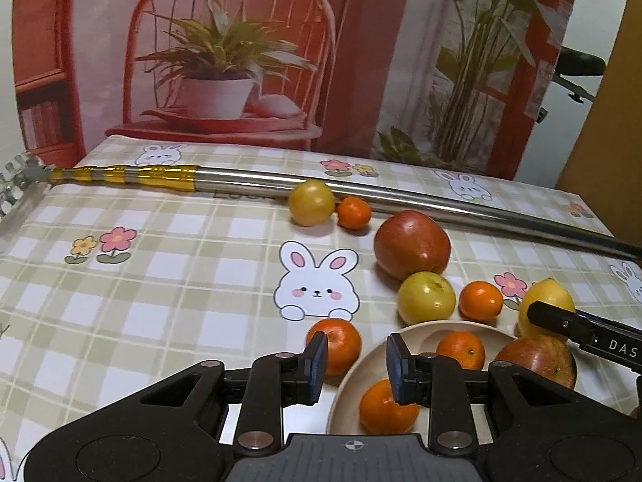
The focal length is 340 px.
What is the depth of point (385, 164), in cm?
51.0
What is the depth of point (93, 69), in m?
0.435
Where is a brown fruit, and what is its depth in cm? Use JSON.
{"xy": [410, 245], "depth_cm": 27.9}
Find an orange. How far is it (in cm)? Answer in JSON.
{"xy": [380, 416], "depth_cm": 18.2}
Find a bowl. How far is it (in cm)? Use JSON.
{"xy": [423, 336], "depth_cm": 24.1}
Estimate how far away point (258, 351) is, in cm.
23.2
